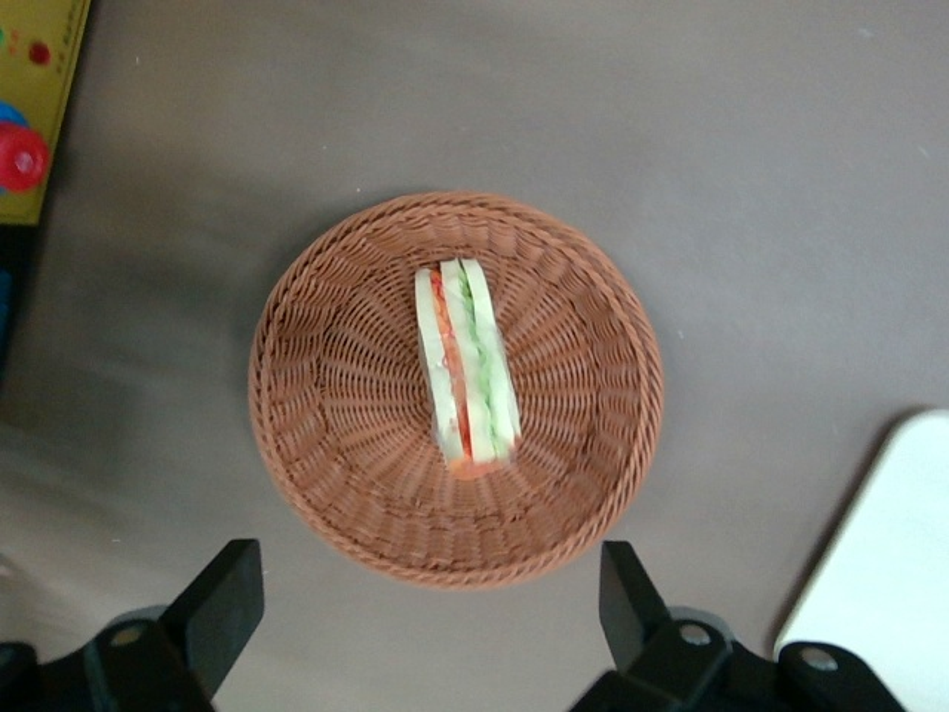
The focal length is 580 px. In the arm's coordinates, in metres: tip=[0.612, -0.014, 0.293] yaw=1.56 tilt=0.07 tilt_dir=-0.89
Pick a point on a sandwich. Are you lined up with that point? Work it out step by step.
Sandwich: at (467, 368)
Where the gripper would land: (475, 378)
Gap right in the picture ≈ -0.006 m
Gap up in the picture ≈ 0.004 m
Picture right, in the arm's axes = (cos(yaw), sin(yaw)) = (cos(1.56), sin(1.56)) = (0.011, 1.000)
Picture up, in the arm's axes = (-sin(yaw), cos(yaw)) = (-1.000, 0.011)
Move = gap right * picture right + gap up * picture up = -0.006 * (0.011, 1.000) + 0.004 * (-1.000, 0.011) = (-0.004, -0.006) m
Goal = tip + move = (0.612, -0.014) + (-0.004, -0.006) = (0.608, -0.020) m
Length of the move = sqrt((-0.004)^2 + (-0.006)^2) = 0.007 m
Lined up (within 0.02 m)? 0.007 < 0.02, so yes
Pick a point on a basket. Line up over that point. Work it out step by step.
Basket: at (297, 444)
Where the gripper would land: (475, 378)
Gap right in the picture ≈ -0.140 m
Gap up in the picture ≈ -0.067 m
Picture right, in the arm's axes = (cos(yaw), sin(yaw)) = (cos(1.56), sin(1.56)) = (0.011, 1.000)
Picture up, in the arm's axes = (-sin(yaw), cos(yaw)) = (-1.000, 0.011)
Move = gap right * picture right + gap up * picture up = -0.140 * (0.011, 1.000) + (-0.067) * (-1.000, 0.011) = (0.065, -0.141) m
Goal = tip + move = (0.612, -0.014) + (0.065, -0.141) = (0.677, -0.155) m
Length of the move = sqrt(0.065^2 + (-0.141)^2) = 0.155 m
Lined up before the move (within 0.02 m)? 0.155 >= 0.02, so no
